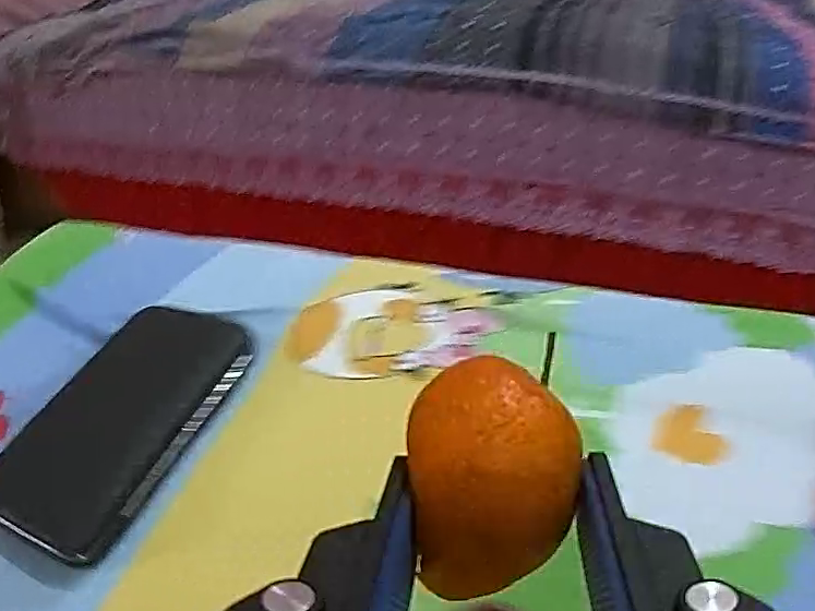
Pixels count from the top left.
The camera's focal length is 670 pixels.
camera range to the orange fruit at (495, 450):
0.108 m
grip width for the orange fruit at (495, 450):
0.029 m
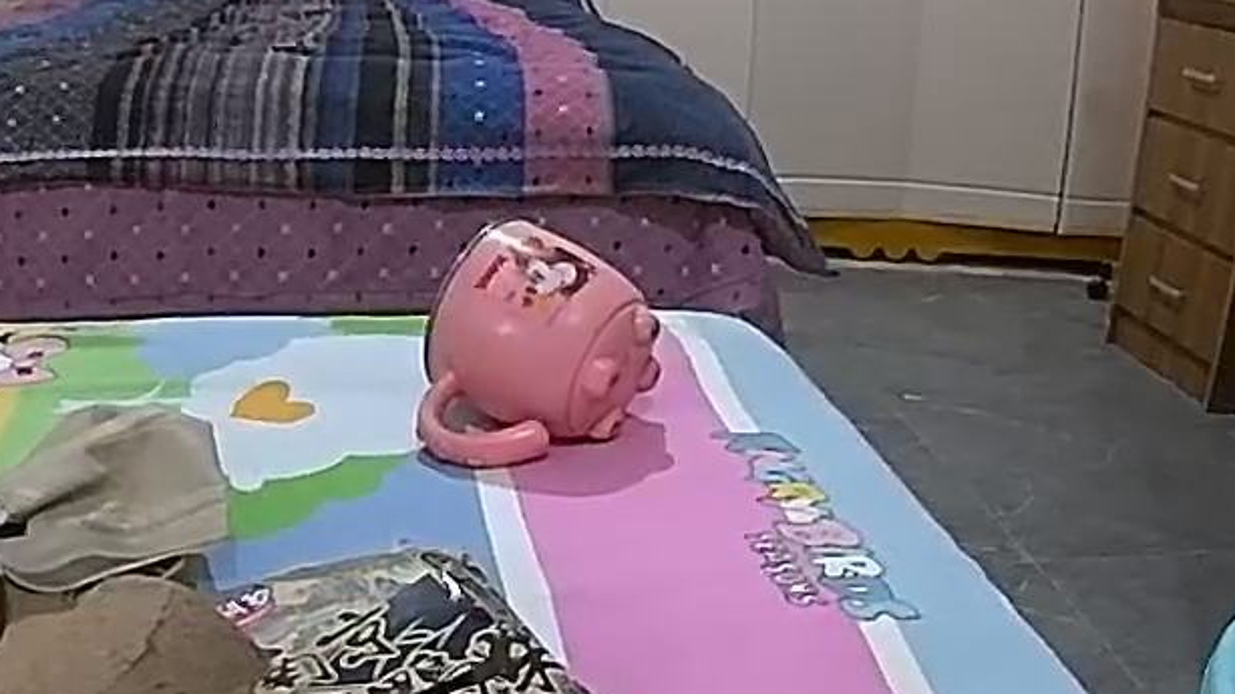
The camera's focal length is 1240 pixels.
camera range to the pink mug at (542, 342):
0.463 m
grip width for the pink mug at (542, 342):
0.089 m
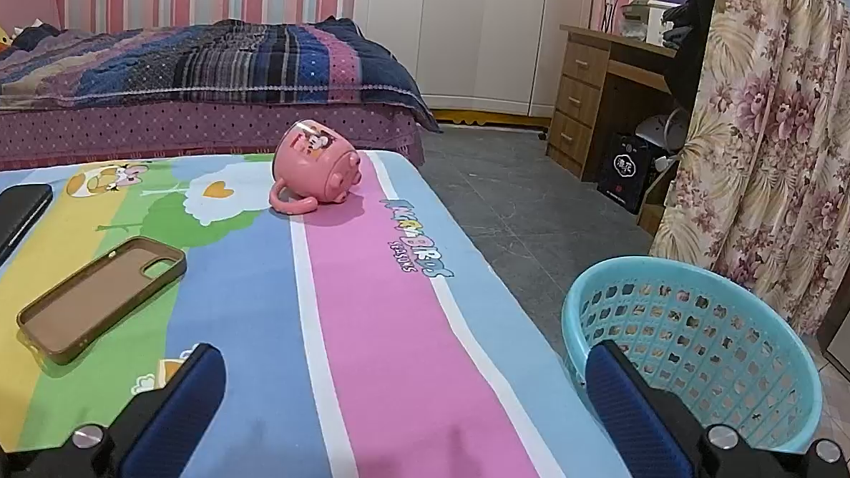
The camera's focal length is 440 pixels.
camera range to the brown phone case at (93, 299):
0.274 m
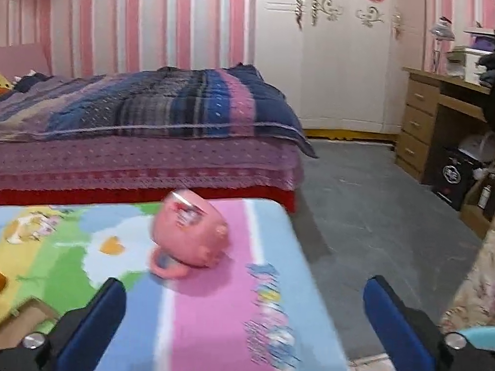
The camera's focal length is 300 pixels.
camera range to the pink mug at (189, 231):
0.313 m
